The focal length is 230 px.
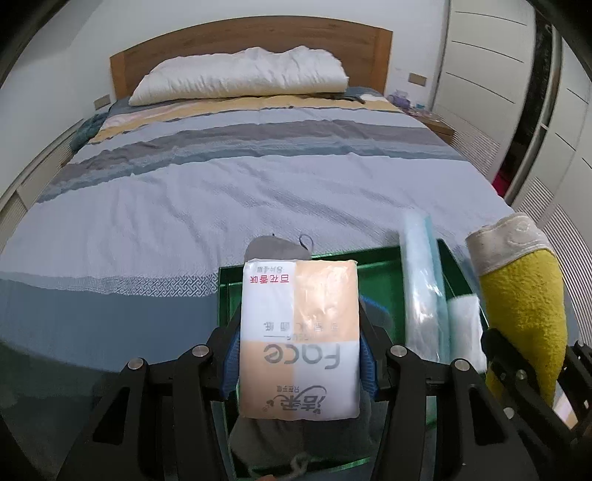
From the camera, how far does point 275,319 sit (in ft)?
0.284

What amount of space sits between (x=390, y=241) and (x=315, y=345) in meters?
0.244

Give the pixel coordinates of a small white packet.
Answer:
(466, 322)

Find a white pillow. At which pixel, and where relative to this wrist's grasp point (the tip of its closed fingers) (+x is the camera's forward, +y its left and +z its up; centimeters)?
(241, 78), offset (57.6, 22.1, 73.9)

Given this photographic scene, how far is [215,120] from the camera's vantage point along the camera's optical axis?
0.611 metres

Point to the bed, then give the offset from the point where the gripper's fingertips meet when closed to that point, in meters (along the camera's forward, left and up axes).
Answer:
(259,185), offset (0.231, 0.059, 0.145)

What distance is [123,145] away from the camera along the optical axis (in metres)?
0.531

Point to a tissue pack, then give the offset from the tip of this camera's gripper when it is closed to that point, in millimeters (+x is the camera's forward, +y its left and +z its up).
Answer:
[300, 333], offset (-46, -2, 3)

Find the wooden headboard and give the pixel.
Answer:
(252, 37)

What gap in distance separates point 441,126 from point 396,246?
4.306 ft

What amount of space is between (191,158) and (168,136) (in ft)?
0.760

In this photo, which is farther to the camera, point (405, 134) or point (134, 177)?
point (405, 134)

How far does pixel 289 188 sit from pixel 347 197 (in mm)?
95

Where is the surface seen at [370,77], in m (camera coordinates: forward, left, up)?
(1.027, -0.452, 1.055)

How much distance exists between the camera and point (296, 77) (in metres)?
0.731

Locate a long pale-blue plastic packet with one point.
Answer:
[422,281]

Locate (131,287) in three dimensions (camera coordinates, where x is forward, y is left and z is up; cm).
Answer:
(22.5, 20.2, -4.3)

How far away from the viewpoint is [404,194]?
36.9 cm

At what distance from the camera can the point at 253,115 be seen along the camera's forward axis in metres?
0.633

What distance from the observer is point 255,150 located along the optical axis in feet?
1.486

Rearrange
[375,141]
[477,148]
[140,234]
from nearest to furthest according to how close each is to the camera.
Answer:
1. [140,234]
2. [375,141]
3. [477,148]

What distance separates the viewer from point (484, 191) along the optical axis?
417 mm

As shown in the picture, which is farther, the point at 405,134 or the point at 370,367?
the point at 405,134
